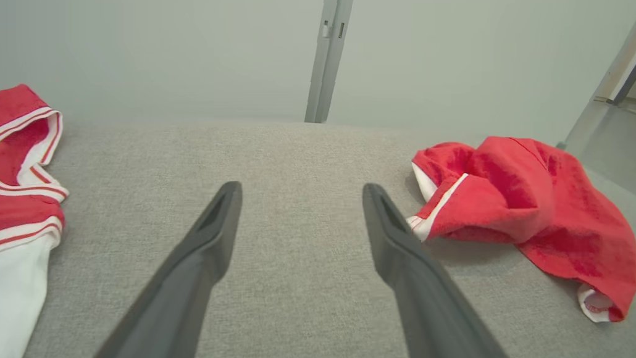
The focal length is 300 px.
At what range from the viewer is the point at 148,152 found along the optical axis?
1.090 ft

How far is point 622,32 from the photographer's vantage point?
0.973m

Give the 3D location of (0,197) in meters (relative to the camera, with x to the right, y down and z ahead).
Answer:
(-0.254, 0.015, 0.213)

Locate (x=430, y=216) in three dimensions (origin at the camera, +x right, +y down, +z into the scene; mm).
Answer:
(94, 31, 260)

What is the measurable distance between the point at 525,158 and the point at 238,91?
62.7cm

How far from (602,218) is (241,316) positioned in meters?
0.356

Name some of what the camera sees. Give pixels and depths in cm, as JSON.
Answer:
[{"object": "garment", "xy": [533, 210], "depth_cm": 25.6}]

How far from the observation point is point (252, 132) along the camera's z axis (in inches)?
17.05

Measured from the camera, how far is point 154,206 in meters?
0.262

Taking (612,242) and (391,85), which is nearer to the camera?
(612,242)

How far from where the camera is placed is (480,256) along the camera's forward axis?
0.294 meters

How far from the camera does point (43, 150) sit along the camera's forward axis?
0.290 m

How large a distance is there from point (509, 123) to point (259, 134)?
98.6 cm

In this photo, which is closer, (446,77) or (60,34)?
(60,34)

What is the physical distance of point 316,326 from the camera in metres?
0.207

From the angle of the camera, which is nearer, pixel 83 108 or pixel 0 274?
pixel 0 274

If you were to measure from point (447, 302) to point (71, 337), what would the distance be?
0.215 metres

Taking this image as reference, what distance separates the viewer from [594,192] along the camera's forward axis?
1.101 ft
